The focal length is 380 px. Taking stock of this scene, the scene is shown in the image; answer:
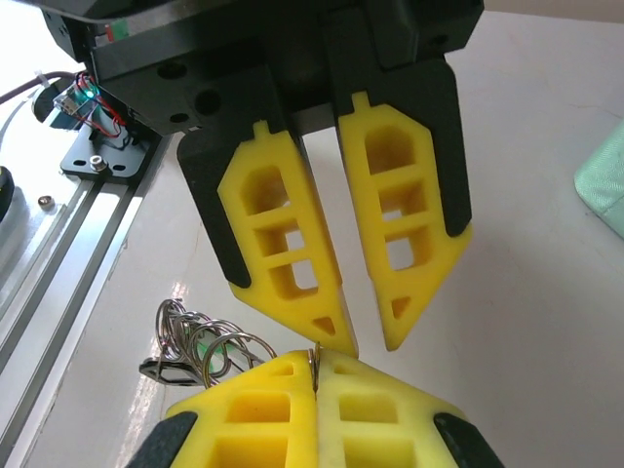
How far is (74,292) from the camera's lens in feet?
0.886

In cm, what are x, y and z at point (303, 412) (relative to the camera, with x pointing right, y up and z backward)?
(-0.1, -3.0, -6.4)

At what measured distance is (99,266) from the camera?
28.1 cm

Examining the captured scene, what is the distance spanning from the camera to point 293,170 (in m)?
0.089

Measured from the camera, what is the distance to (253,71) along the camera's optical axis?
0.088m

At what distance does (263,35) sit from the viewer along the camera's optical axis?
83mm

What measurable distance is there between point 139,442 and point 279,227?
7.78 inches

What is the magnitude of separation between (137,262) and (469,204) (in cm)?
25.6

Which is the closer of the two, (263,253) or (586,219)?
(263,253)

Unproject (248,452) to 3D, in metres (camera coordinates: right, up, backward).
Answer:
(-0.010, -0.034, -0.060)

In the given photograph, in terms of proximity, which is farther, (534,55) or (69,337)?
(534,55)

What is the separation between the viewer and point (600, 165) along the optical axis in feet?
1.014

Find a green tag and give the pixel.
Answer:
(207, 341)

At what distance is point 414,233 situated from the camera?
0.096 meters

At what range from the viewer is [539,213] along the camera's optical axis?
12.66 inches

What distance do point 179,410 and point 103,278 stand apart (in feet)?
0.812

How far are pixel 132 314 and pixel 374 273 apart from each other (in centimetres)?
22.3

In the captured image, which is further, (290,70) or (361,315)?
(361,315)
